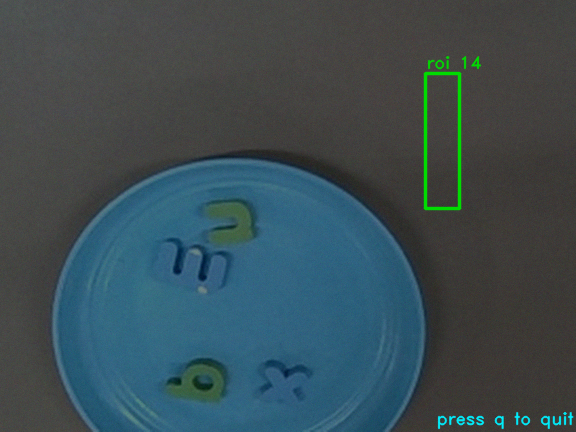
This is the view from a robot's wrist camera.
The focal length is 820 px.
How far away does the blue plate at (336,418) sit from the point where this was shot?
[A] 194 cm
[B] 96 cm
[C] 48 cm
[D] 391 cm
[C] 48 cm
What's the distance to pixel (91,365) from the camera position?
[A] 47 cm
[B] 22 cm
[A] 47 cm
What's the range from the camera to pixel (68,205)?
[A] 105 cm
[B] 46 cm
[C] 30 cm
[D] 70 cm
[B] 46 cm
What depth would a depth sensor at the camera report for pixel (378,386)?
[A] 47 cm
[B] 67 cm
[A] 47 cm
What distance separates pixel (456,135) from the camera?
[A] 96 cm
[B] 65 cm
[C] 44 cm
[C] 44 cm
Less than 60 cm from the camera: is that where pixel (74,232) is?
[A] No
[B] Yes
[B] Yes
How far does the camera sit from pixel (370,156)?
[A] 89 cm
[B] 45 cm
[B] 45 cm
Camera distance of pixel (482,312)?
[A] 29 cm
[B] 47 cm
[B] 47 cm
